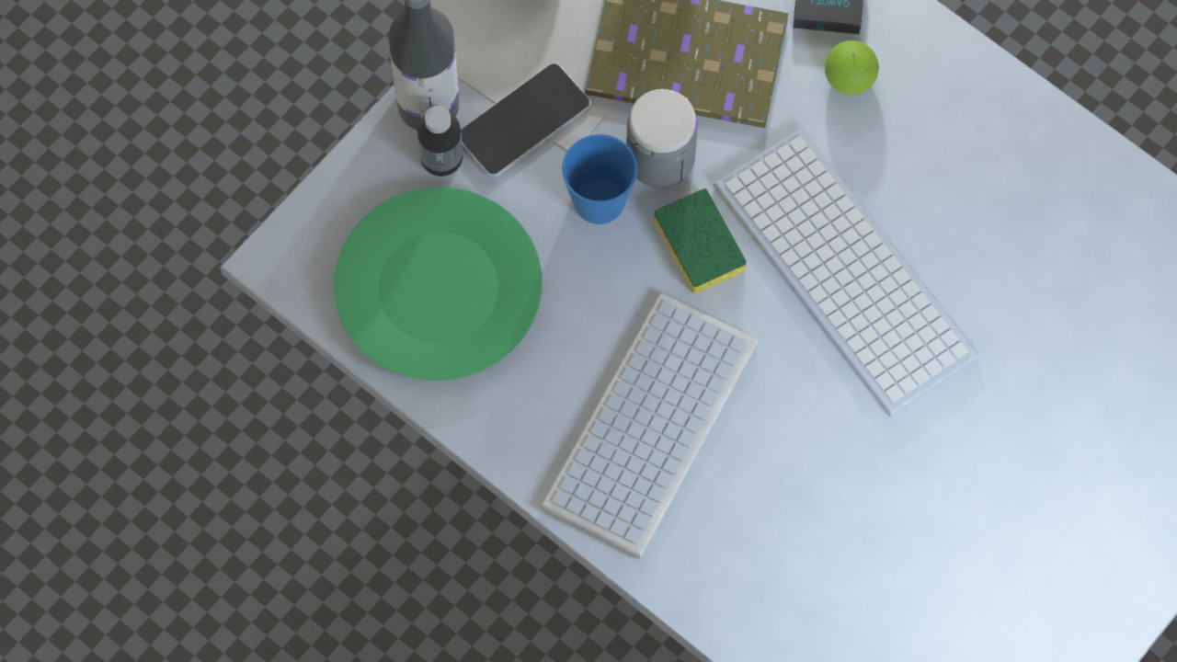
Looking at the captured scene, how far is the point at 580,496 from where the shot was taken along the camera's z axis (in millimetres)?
3585

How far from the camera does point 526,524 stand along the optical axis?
14.100 feet

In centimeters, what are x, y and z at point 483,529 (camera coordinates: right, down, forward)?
(-14.6, 27.4, 429.5)

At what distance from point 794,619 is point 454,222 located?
63.0cm

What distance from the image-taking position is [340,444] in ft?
14.23

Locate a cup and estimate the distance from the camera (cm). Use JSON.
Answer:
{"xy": [599, 176], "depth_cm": 374.2}

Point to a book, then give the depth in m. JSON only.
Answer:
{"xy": [691, 55], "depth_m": 3.792}

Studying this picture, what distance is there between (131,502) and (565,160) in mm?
995

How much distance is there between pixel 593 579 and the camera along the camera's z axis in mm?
4269

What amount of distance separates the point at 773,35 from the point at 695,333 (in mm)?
405

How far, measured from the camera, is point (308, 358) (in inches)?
172.63

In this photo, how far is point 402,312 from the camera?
3.68 meters

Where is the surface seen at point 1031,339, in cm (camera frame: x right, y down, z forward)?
(52.4, 1.0, 367.4)

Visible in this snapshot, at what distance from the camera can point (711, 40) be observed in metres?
3.80

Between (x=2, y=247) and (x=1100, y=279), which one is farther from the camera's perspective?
(x=2, y=247)

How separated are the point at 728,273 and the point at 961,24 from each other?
0.45 m

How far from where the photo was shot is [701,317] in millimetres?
3668

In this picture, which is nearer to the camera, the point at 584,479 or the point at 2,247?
the point at 584,479
